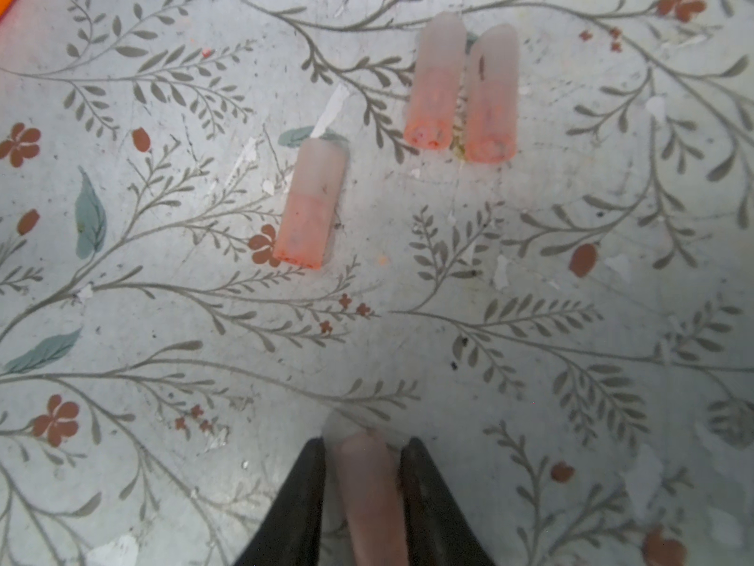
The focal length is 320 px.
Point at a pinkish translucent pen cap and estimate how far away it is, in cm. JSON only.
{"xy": [442, 44], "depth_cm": 10.9}
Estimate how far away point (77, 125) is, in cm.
11.8
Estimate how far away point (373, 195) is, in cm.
10.8
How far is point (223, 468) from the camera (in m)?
0.099
